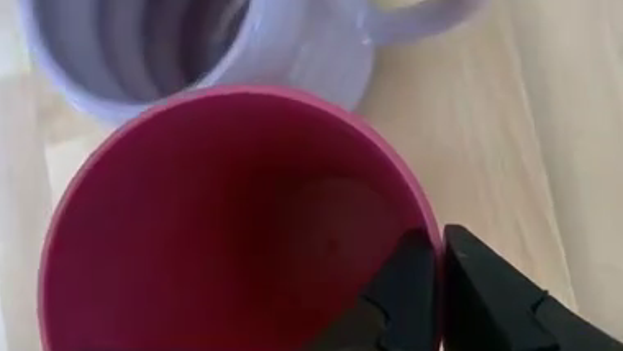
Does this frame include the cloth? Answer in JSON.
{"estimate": false}
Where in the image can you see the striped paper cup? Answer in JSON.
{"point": null}
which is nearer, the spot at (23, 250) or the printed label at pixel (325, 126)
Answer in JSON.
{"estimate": null}
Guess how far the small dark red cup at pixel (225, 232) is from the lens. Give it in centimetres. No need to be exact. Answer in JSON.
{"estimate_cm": 16}
